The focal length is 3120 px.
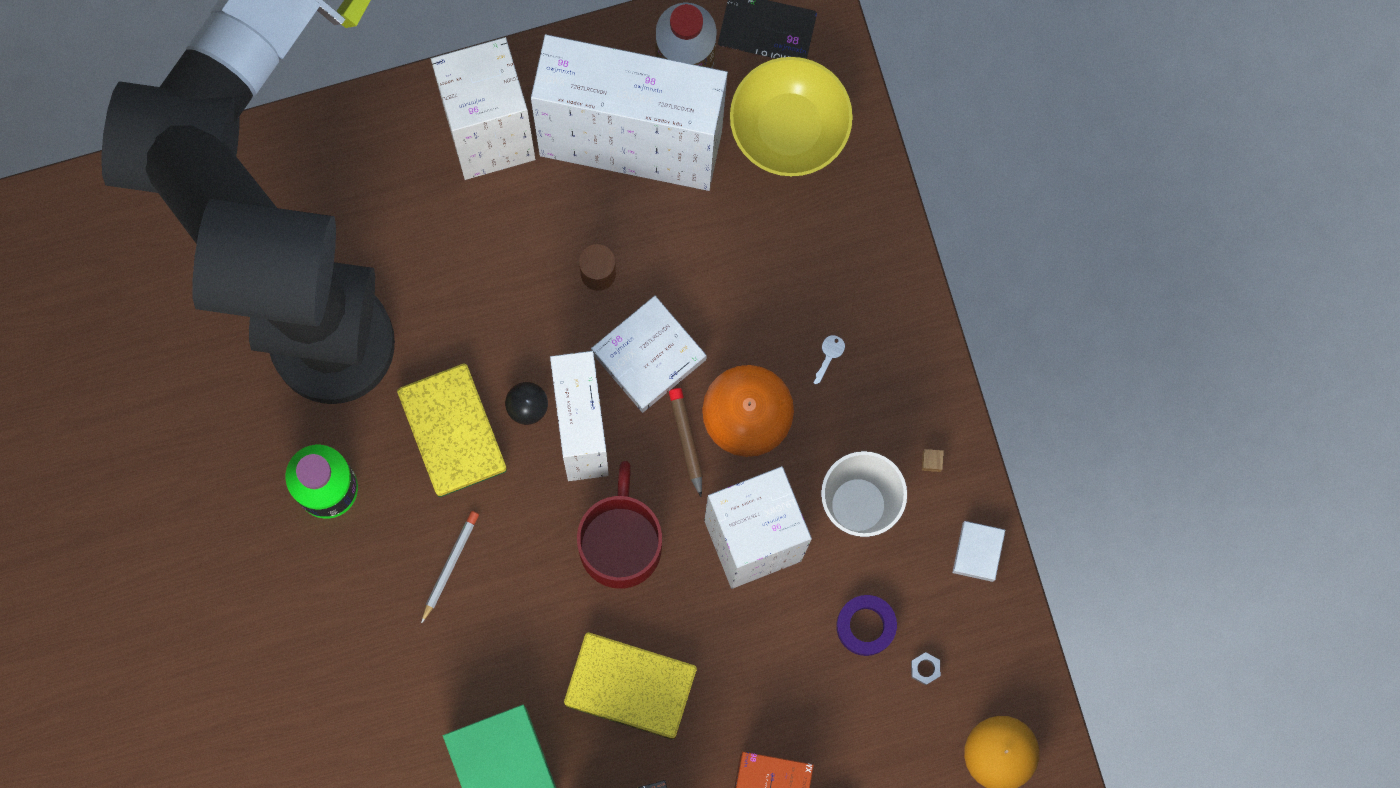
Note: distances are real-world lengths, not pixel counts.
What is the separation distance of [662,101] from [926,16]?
3.182 feet

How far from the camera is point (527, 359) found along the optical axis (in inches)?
115.11

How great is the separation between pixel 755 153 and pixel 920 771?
1.958ft

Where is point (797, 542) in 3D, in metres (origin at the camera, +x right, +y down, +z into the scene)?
(0.084, 0.129, 2.704)

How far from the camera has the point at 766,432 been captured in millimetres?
2848

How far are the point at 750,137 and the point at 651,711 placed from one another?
0.549 metres

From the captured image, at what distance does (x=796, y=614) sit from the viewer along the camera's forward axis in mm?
2891

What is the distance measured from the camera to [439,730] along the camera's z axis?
2.869 meters

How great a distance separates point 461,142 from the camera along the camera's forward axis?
2.806 m

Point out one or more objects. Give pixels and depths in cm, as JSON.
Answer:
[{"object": "mug", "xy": [620, 538], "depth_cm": 289.5}, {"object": "box", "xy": [648, 354], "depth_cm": 289.8}]

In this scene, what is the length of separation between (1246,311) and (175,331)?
1304mm

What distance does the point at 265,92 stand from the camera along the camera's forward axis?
3.613 meters

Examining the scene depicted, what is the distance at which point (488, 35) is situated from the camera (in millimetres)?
3627

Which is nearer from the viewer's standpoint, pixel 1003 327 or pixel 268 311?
pixel 268 311

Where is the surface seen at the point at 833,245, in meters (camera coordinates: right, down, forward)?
(0.126, -0.140, 2.945)

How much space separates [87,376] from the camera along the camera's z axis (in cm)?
291.5

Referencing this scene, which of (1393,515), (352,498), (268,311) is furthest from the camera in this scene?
(1393,515)

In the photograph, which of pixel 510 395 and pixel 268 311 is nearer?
pixel 268 311
